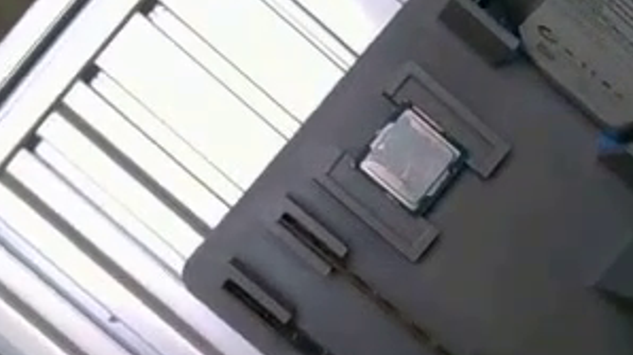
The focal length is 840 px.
Is the square processor chip's width under 0.058 m? Return a boolean.
true
What's the camera depth reading for the square processor chip?
around 0.355 m
